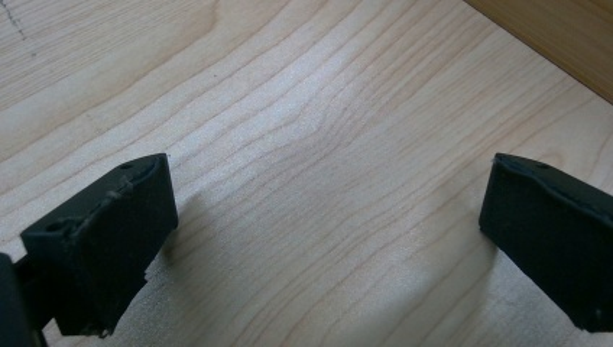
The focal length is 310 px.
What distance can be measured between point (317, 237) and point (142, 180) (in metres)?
0.05

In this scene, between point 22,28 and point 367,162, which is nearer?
point 367,162

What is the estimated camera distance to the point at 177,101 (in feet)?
0.36

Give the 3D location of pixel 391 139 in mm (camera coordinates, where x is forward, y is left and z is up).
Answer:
(106, -28, 12)

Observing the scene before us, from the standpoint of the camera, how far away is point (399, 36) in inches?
4.84

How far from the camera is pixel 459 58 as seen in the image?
0.390 feet

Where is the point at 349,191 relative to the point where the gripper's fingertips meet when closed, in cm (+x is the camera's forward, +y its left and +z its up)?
(-1.3, -0.3, -0.4)

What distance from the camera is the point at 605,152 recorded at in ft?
0.34

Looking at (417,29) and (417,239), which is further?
(417,29)

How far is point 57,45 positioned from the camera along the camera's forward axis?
12.0 centimetres

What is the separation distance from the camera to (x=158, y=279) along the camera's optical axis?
0.09m

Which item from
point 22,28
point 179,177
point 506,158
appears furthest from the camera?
point 22,28

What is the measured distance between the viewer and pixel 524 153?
10.4 centimetres

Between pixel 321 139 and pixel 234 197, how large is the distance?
3.4cm

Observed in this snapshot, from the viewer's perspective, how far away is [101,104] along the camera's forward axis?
0.11 meters

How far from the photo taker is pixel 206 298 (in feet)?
0.28

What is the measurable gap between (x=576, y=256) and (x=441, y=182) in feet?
0.14

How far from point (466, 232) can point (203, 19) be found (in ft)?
0.41

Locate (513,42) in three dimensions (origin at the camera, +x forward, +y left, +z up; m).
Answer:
(0.122, -0.081, 0.052)

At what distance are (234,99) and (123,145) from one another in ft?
0.13

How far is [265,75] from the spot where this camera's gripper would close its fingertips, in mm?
46

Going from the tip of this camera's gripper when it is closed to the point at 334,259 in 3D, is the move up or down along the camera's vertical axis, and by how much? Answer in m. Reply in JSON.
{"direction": "down", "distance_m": 0.023}

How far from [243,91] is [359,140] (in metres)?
0.04

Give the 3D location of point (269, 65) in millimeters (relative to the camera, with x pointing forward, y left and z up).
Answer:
(117, 14, 40)

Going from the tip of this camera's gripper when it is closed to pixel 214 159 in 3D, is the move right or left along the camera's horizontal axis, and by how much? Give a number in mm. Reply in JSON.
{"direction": "left", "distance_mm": 40}

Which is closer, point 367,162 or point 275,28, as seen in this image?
point 367,162

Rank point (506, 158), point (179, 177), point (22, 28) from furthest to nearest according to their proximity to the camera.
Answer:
point (22, 28) → point (179, 177) → point (506, 158)
